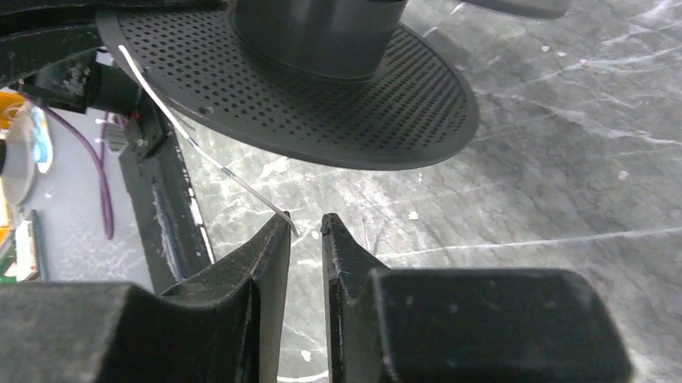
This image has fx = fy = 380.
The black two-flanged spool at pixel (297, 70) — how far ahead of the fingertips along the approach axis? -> 6.5 cm
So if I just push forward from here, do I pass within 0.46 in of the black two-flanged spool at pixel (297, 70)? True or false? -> false
